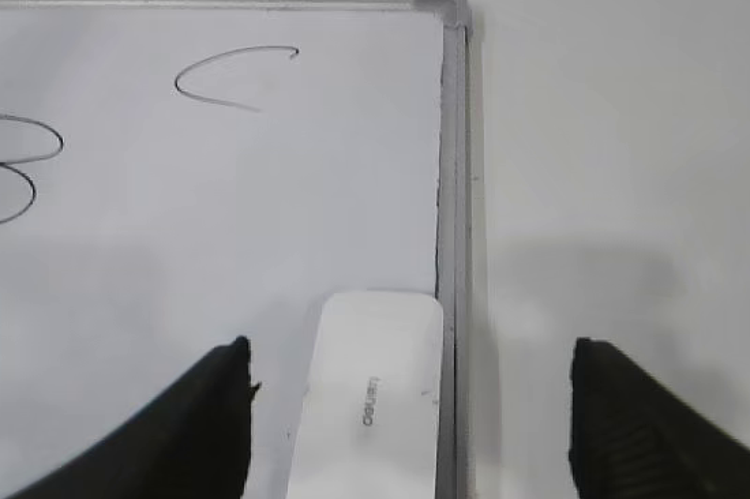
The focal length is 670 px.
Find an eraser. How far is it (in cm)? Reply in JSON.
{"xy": [364, 434], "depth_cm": 29.4}
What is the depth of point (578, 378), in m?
0.11
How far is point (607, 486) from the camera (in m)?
0.10
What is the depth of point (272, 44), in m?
0.53
